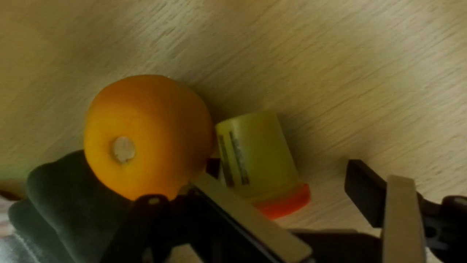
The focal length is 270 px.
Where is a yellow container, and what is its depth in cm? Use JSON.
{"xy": [261, 156], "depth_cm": 13.8}
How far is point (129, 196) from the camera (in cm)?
14.4
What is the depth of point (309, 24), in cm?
16.1
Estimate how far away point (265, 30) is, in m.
0.167
